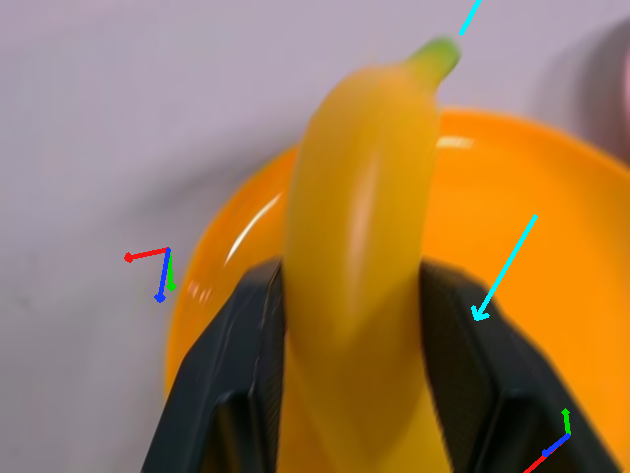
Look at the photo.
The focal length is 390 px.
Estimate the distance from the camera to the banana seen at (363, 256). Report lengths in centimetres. approximately 8.5 cm
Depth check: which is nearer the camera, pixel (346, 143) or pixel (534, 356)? pixel (534, 356)
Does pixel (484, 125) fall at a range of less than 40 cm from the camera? yes
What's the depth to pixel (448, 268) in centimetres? approximately 9.2 cm
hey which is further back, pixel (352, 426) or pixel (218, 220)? pixel (218, 220)
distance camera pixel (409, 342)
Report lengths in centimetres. approximately 8.9 cm
